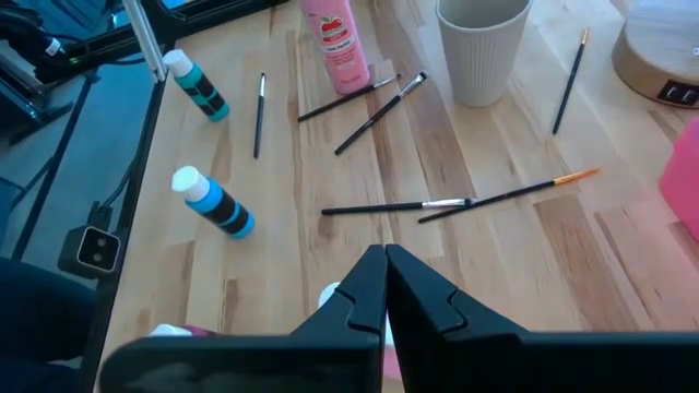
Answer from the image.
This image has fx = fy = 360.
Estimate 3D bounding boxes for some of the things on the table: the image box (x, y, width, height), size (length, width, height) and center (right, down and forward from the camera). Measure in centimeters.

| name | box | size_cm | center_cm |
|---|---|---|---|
| blue paint bottle | [171, 166, 83, 73] | [3.0, 3.0, 9.9] | [-12.9, 1.2, 35.4] |

